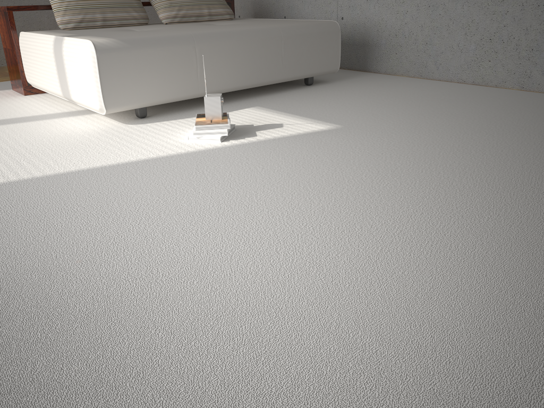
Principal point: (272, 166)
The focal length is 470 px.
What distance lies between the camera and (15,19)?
5.87 m

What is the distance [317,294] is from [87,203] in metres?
1.03

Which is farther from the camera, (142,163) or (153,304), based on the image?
(142,163)

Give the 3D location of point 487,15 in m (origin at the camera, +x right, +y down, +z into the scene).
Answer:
(1.68, -1.17, 3.65)

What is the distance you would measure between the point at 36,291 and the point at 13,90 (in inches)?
141

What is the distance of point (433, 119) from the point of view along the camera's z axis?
285 centimetres

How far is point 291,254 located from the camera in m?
1.40

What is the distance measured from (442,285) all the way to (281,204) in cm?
68

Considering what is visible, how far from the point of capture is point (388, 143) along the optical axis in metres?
2.41

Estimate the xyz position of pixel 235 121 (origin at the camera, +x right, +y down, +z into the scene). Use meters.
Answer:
(-0.23, -0.28, 2.94)

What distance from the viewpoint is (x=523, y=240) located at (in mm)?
1445

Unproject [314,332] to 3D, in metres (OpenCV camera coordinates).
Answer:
(0.10, 0.38, 1.08)

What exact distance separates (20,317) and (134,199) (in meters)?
0.72

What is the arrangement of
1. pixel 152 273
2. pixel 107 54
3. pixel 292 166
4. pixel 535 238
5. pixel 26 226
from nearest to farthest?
1. pixel 152 273
2. pixel 535 238
3. pixel 26 226
4. pixel 292 166
5. pixel 107 54

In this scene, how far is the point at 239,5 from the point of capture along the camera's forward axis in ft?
19.4

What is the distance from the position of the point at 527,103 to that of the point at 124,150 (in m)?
2.62

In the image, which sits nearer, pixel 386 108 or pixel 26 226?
pixel 26 226

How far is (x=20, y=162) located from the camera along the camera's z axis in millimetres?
2292

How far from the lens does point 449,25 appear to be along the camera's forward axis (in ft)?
12.8

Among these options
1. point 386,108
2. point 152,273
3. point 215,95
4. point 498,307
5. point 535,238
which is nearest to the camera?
point 498,307

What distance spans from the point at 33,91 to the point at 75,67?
134cm

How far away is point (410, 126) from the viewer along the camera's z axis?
2.71 meters

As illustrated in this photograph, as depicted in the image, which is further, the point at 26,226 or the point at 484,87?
the point at 484,87
